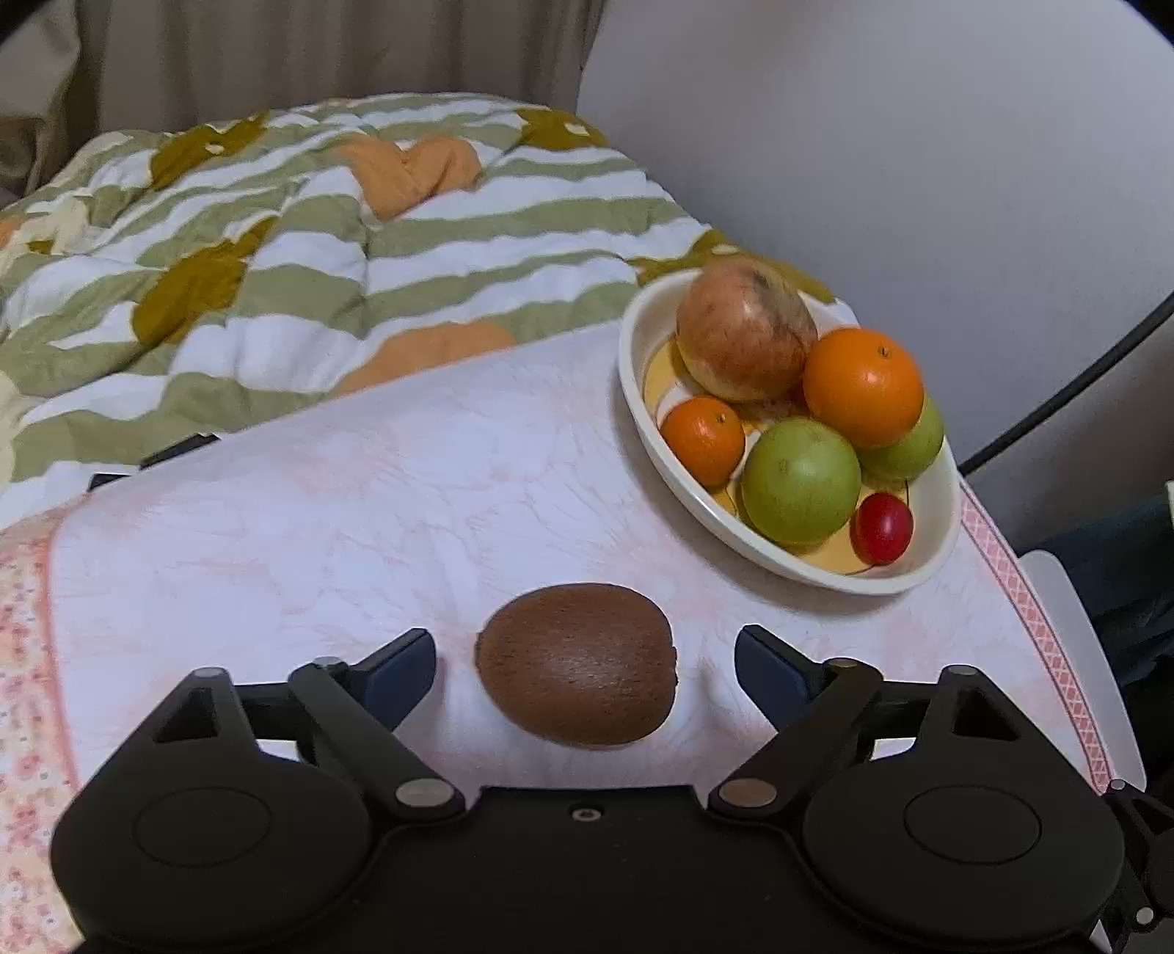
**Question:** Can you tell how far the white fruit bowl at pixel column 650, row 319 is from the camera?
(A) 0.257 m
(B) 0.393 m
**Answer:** A

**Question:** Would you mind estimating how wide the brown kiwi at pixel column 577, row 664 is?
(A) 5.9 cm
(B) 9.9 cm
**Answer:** A

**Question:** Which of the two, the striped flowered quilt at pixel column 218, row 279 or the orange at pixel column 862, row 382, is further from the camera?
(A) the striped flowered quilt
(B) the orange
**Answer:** A

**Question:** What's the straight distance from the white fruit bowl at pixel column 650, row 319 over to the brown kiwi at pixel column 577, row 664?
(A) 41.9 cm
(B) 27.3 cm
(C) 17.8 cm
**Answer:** C

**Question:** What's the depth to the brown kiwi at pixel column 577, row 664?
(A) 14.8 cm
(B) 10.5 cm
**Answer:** A

